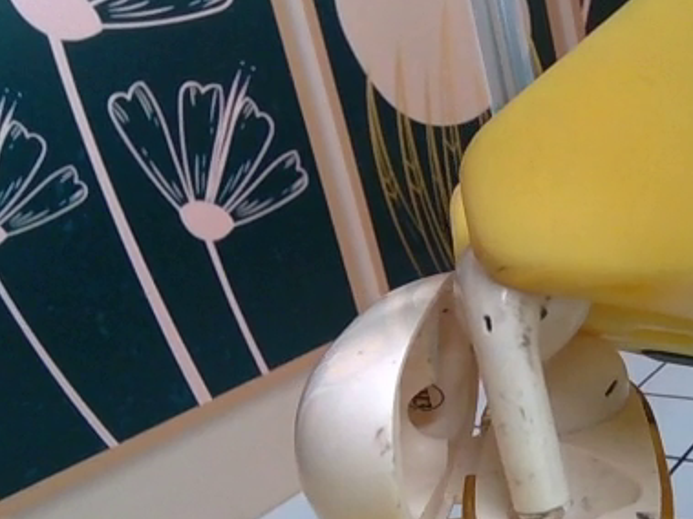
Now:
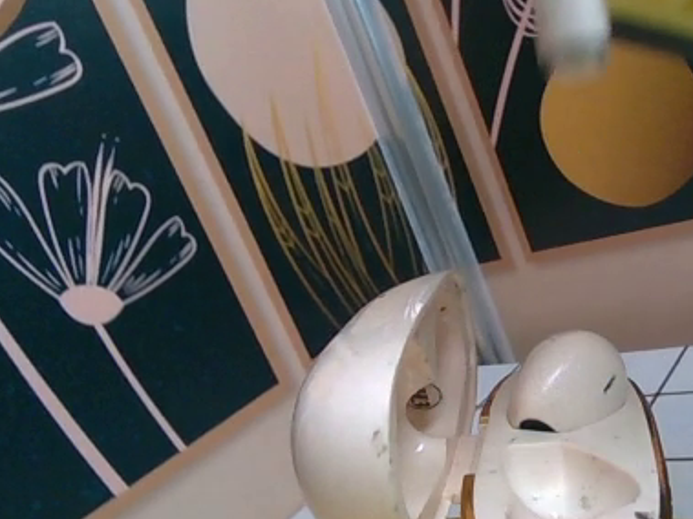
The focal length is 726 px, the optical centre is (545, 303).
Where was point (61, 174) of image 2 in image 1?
[199, 93]
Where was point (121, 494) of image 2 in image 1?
[205, 404]
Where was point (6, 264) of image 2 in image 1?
[139, 169]
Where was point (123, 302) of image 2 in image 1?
[234, 223]
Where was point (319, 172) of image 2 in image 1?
[430, 130]
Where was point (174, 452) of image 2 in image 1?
[257, 374]
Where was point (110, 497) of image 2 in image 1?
[195, 405]
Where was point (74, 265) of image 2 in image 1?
[197, 181]
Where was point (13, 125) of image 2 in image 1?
[165, 40]
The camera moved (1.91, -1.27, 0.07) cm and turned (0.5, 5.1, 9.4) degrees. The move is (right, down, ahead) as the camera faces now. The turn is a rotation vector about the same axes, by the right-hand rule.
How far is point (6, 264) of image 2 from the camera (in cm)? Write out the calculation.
Match in image 1: (139, 169)
Lens distortion: too large to triangulate
Depth ≈ 49.6 cm
